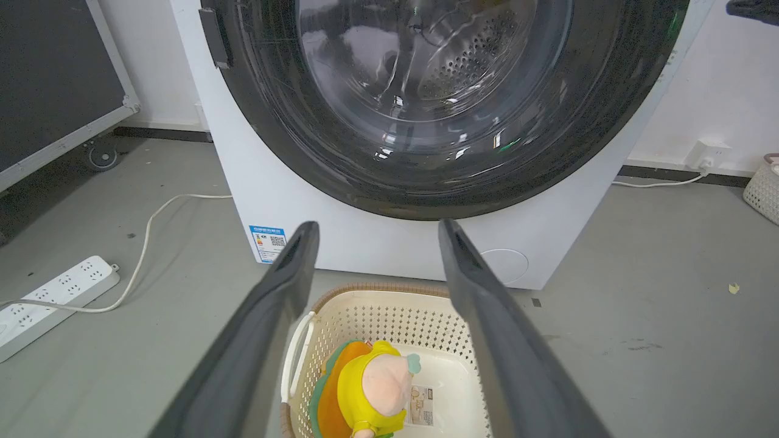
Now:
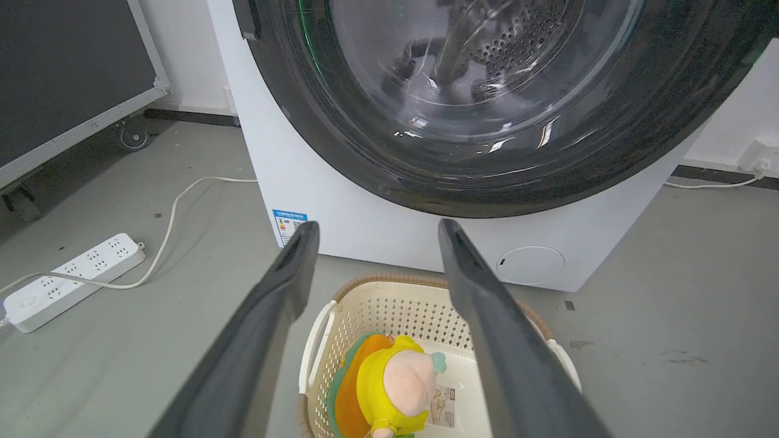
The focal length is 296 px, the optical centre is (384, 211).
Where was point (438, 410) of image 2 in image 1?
[417, 410]
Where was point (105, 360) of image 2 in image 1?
[82, 385]
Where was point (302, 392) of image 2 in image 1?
[284, 401]
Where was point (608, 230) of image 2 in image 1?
[565, 230]
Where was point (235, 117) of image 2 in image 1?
[207, 132]
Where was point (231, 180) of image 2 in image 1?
[205, 197]
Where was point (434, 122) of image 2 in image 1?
[402, 136]
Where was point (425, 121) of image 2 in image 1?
[394, 136]
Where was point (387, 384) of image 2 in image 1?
[365, 387]
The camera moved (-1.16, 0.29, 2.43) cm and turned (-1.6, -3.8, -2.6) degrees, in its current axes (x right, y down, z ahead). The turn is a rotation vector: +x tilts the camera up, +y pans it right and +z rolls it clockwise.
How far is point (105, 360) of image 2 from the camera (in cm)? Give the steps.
Match in image 1: (82, 385)
Lens distortion: too large to triangulate
Depth ≈ 48.4 cm
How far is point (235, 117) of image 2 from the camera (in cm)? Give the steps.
Match in image 1: (207, 132)
Lens distortion: small
Without the rotation = (207, 132) rotated by (1.6, 3.8, 2.6) degrees = (235, 119)
Shift in y = 119 - 117 = 2 px, too small to triangulate
Depth ≈ 107.6 cm
